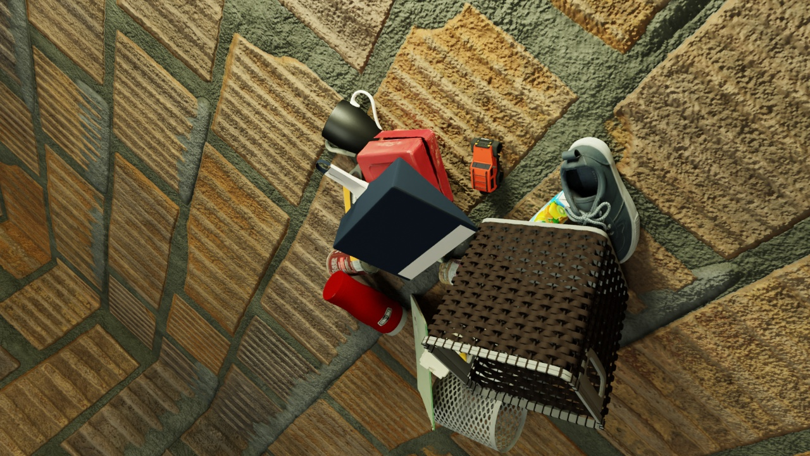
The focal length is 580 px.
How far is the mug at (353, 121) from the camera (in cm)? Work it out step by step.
Edges: (326, 148), (374, 102)
Real size parallel to the image plane: about 12.7 cm
Size in the image = sqrt((374 - 326)^2 + (148 - 102)^2) = 66 px
Depth = focal length * real size / size in the image = 580 * 12.7 / 66 = 111.6 cm
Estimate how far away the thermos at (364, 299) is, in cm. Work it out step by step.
Edges: (326, 282), (404, 325)
Real size parallel to the image plane: about 21.2 cm
Size in the image = sqrt((404 - 326)^2 + (325 - 282)^2) = 89 px
Depth = focal length * real size / size in the image = 580 * 21.2 / 89 = 138.2 cm
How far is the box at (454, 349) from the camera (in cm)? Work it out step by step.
Edges: (410, 300), (489, 362)
Real size parallel to the image plane: about 20.4 cm
Size in the image = sqrt((489 - 410)^2 + (362 - 300)^2) = 100 px
Depth = focal length * real size / size in the image = 580 * 20.4 / 100 = 118.3 cm
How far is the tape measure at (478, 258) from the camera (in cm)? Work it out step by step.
Edges: (462, 261), (493, 263)
Real size parallel to the image plane: about 6.1 cm
Size in the image = sqrt((493 - 462)^2 + (263 - 261)^2) = 31 px
Depth = focal length * real size / size in the image = 580 * 6.1 / 31 = 114.1 cm
